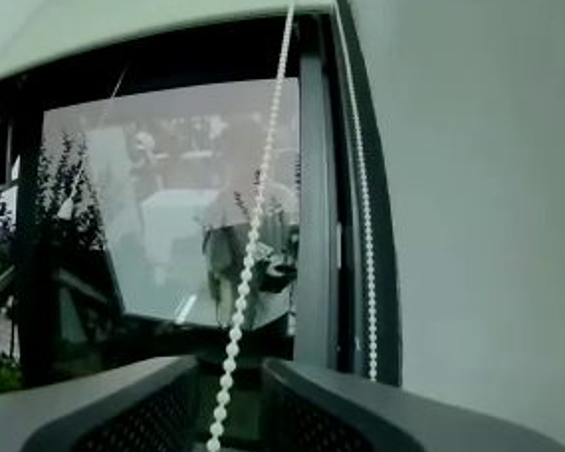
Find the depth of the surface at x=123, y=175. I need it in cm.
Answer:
Its depth is about 53.5 centimeters.
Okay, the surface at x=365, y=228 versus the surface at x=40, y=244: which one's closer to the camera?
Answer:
That's the surface at x=365, y=228.
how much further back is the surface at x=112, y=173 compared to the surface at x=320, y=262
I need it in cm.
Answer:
The gap is 25.6 centimeters.
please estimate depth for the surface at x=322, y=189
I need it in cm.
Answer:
It's roughly 31.3 centimeters from the lens.
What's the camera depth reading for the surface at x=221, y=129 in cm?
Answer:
Approximately 52.8 centimeters.
